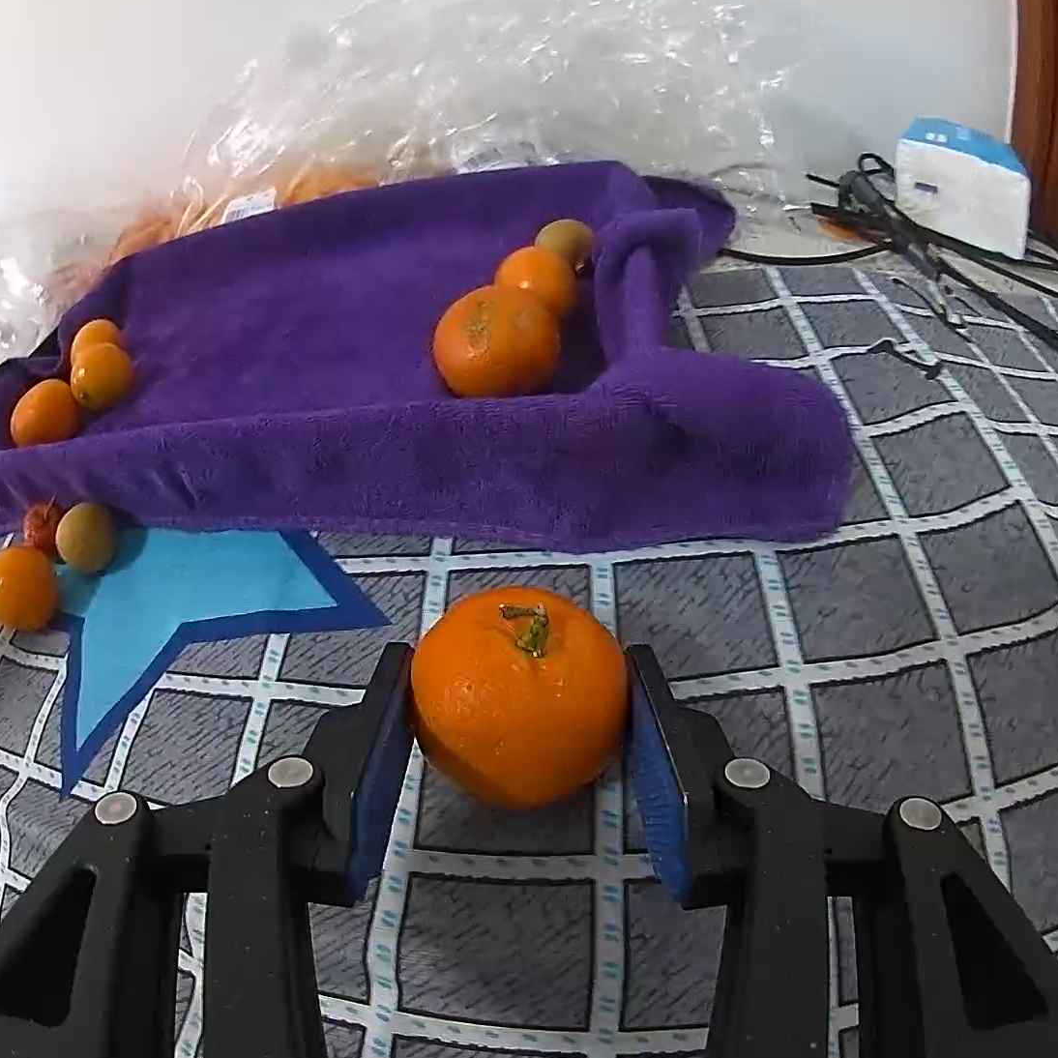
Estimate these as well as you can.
(1) Suppose each object is pasted where the other one was. Is the blue star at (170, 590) now to the right or left of the bigger mandarin at (519, 698)?
Solution: right
(2) If a bug swapped left and right in a detector, which object would it wrongly call the left one, the bigger mandarin at (519, 698) or the blue star?
Solution: the bigger mandarin
(3) Swinging the camera right or left: which one points it more away from the purple towel at (289, 397)?
Solution: right
(4) In a camera coordinate system whose z axis points into the scene, would the blue star sit at a higher z than the bigger mandarin at (519, 698)?
Solution: yes
